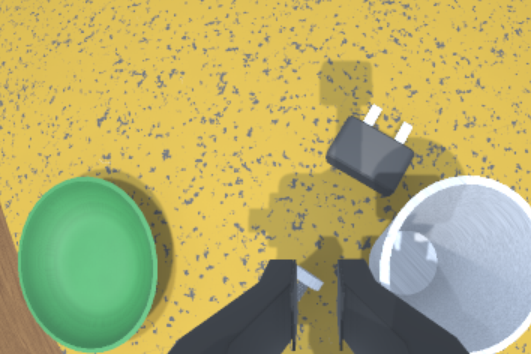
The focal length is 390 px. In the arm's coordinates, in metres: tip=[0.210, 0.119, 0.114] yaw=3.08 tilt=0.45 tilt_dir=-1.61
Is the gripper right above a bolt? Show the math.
Bolt: pixel (306, 281)
Where the gripper would land: (318, 273)
Offset right in the image ~ -0.007 m
Offset up in the image ~ -0.002 m
Image right, in the arm's axes = (cos(yaw), sin(yaw)) = (cos(3.08), sin(3.08)) = (-0.998, 0.062)
Image up, in the arm's axes = (-sin(yaw), cos(yaw)) = (-0.062, -0.998)
Move = offset right * image right + offset up * image up = -0.007 * (-0.998, 0.062) + (-0.002) * (-0.062, -0.998) = (0.007, 0.002) m
New position = tip + move = (0.210, 0.119) + (0.007, 0.002) = (0.217, 0.121) m
Distance to move = sqrt(0.007**2 + 0.002**2) = 0.007 m
Lined up (within 0.02 m)? 0.007 < 0.02, so yes
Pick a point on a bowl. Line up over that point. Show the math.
Bowl: pixel (87, 264)
Where the gripper would land: (318, 273)
Offset right in the image ~ -0.157 m
Offset up in the image ~ 0.002 m
Image right, in the arm's axes = (cos(yaw), sin(yaw)) = (cos(3.08), sin(3.08)) = (-0.998, 0.062)
Image up, in the arm's axes = (-sin(yaw), cos(yaw)) = (-0.062, -0.998)
Move = offset right * image right + offset up * image up = -0.157 * (-0.998, 0.062) + 0.002 * (-0.062, -0.998) = (0.157, -0.012) m
New position = tip + move = (0.210, 0.119) + (0.157, -0.012) = (0.367, 0.107) m
Distance to move = sqrt(0.157**2 + (-0.012)**2) = 0.157 m
Lined up before the move (within 0.02 m)? 0.157 >= 0.02, so no
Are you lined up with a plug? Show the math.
Plug: pixel (371, 153)
Where the gripper would land: (318, 273)
Offset right in the image ~ 0.032 m
Offset up in the image ~ 0.069 m
Image right, in the arm's axes = (cos(yaw), sin(yaw)) = (cos(3.08), sin(3.08)) = (-0.998, 0.062)
Image up, in the arm's axes = (-sin(yaw), cos(yaw)) = (-0.062, -0.998)
Move = offset right * image right + offset up * image up = 0.032 * (-0.998, 0.062) + 0.069 * (-0.062, -0.998) = (-0.036, -0.067) m
New position = tip + move = (0.210, 0.119) + (-0.036, -0.067) = (0.174, 0.052) m
Distance to move = sqrt((-0.036)**2 + (-0.067)**2) = 0.076 m
Lined up (within 0.02 m)? 0.076 >= 0.02, so no
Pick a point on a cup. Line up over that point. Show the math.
Cup: pixel (467, 261)
Where the gripper would land: (318, 273)
Offset right in the image ~ 0.078 m
Offset up in the image ~ 0.006 m
Image right, in the arm's axes = (cos(yaw), sin(yaw)) = (cos(3.08), sin(3.08)) = (-0.998, 0.062)
Image up, in the arm's axes = (-sin(yaw), cos(yaw)) = (-0.062, -0.998)
Move = offset right * image right + offset up * image up = 0.078 * (-0.998, 0.062) + 0.006 * (-0.062, -0.998) = (-0.078, -0.001) m
New position = tip + move = (0.210, 0.119) + (-0.078, -0.001) = (0.132, 0.118) m
Distance to move = sqrt((-0.078)**2 + (-0.001)**2) = 0.078 m
Lined up before the move (within 0.02 m)? 0.078 >= 0.02, so no
